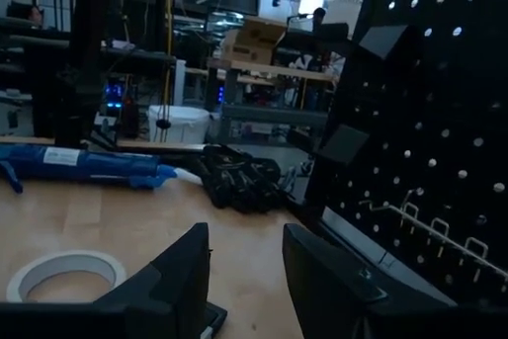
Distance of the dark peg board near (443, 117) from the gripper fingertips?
I estimate 0.317 m.

